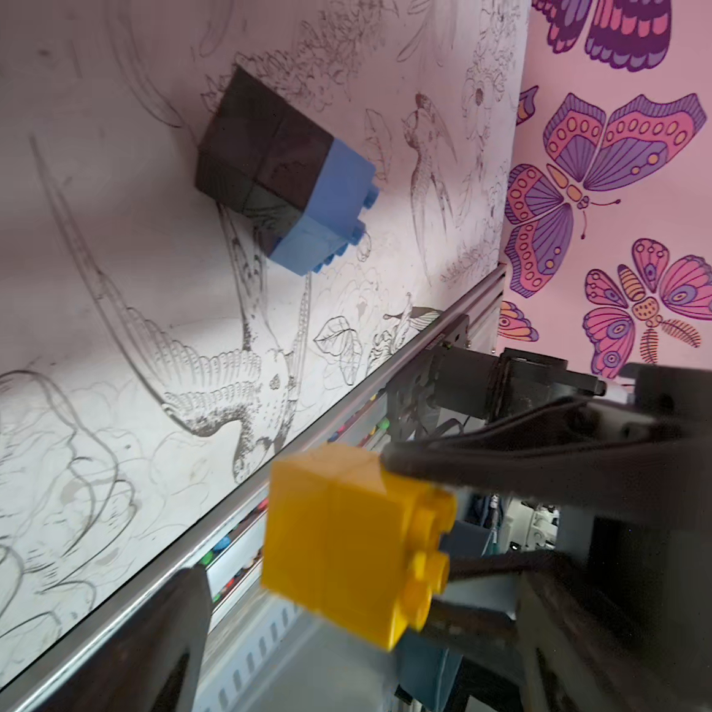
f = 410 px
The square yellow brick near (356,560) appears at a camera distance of 9.6 cm.
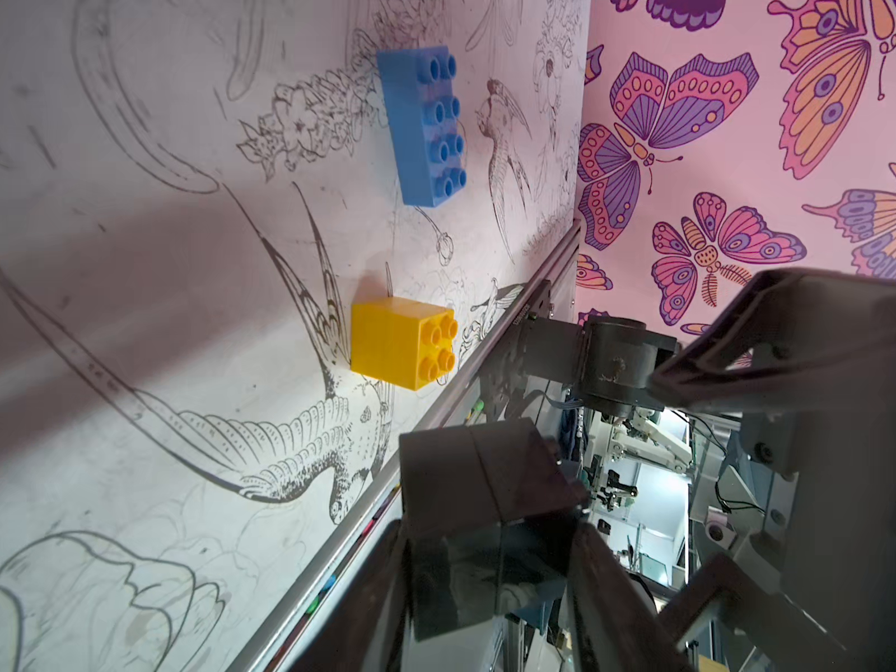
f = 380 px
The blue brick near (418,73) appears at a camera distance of 16.4 cm.
